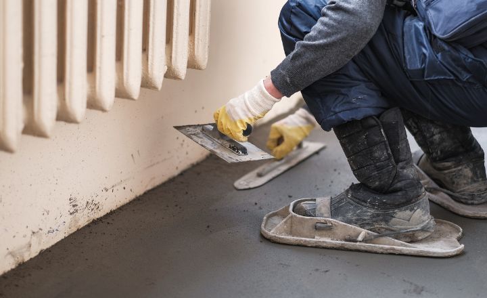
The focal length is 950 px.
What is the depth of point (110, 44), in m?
1.890
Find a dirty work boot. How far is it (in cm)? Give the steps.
Pixel: (380, 180)
Edges: (365, 118), (393, 237)
Apparent span = sqrt((393 - 365)^2 + (237 - 118)^2) = 122 px
Physical span ≈ 27.7 cm
Depth = focal length * physical span / apparent span = 950 * 27.7 / 122 = 215.7 cm
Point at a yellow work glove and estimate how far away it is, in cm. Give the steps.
Pixel: (243, 112)
Edges: (220, 131), (268, 92)
Apparent span = sqrt((268 - 220)^2 + (131 - 92)^2) = 62 px
Physical span ≈ 14.0 cm
Depth = focal length * physical span / apparent span = 950 * 14.0 / 62 = 214.5 cm
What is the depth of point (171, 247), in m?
2.130
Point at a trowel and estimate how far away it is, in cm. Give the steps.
Pixel: (224, 143)
Edges: (174, 126), (273, 158)
Apparent span = sqrt((273 - 174)^2 + (158 - 126)^2) = 104 px
Physical span ≈ 24.8 cm
Depth = focal length * physical span / apparent span = 950 * 24.8 / 104 = 226.5 cm
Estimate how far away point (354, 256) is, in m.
2.102
